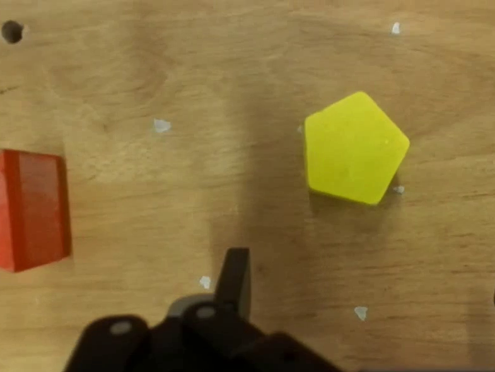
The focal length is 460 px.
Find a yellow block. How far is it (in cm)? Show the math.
Location: (357, 143)
Endpoints: (341, 197), (366, 94)
Apparent span = sqrt((366 - 341)^2 + (197 - 94)^2) = 106 px
Physical span: about 4.0 cm
Depth = focal length * physical span / apparent span = 460 * 4.0 / 106 = 17.4 cm
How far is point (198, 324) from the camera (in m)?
0.109
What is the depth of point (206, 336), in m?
0.105
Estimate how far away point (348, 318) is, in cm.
21.2
